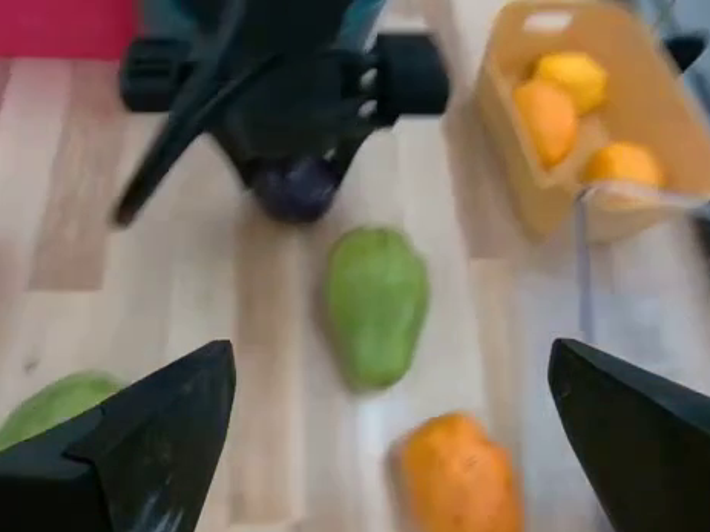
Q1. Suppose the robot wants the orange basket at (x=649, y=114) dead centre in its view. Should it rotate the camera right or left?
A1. Right.

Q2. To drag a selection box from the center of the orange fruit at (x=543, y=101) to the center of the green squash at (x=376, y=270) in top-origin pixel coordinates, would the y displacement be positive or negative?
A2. Positive.

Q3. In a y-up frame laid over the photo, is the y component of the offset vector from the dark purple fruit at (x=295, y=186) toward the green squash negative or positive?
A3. Negative.

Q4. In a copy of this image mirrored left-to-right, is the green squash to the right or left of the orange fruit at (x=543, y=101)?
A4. Right.

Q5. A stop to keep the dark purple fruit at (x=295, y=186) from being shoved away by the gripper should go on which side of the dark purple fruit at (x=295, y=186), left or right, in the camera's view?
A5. Left.

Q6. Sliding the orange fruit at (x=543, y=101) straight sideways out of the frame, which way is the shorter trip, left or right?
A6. Right.

